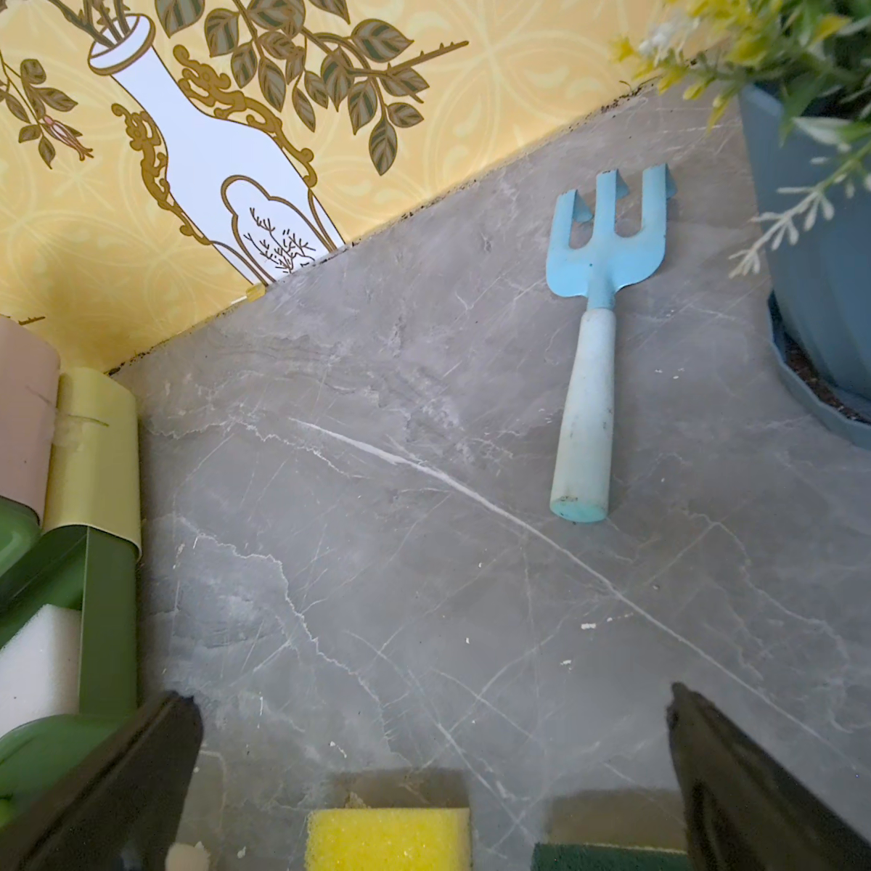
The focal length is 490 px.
the blue garden fork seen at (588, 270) lateral side relative to the gripper: right
vertical error from the tool axis to the yellow sponge, wrist view (cm): down 13.3
remaining stroke from the gripper tips to the blue garden fork (cm): 21.9
